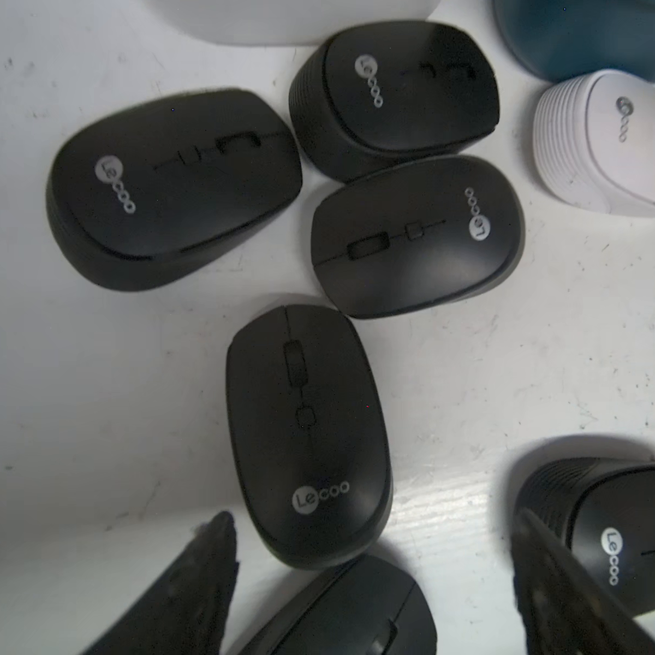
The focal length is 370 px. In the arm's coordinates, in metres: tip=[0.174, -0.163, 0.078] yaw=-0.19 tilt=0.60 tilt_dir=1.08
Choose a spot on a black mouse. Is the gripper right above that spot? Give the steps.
Black mouse: at (343, 611)
Spot straight below the gripper: (348, 478)
Offset right in the picture ≈ 0.000 m
Offset up in the picture ≈ -0.051 m
Picture right, in the arm's axes = (cos(yaw), sin(yaw)) = (cos(-0.19), sin(-0.19)) = (0.982, -0.189)
Picture up, in the arm's axes = (-sin(yaw), cos(yaw)) = (0.189, 0.982)
Move = offset right × picture right + offset up × picture up = 0.000 × (0.982, -0.189) + (-0.051) × (0.189, 0.982) = (-0.010, -0.050) m
Target = tip + move = (0.174, -0.163) + (-0.010, -0.050) = (0.164, -0.213) m
Distance to move = √((-0.010)² + (-0.050)²) = 0.051 m
Lined up (within 0.02 m)? 0.051 ≥ 0.02, so no
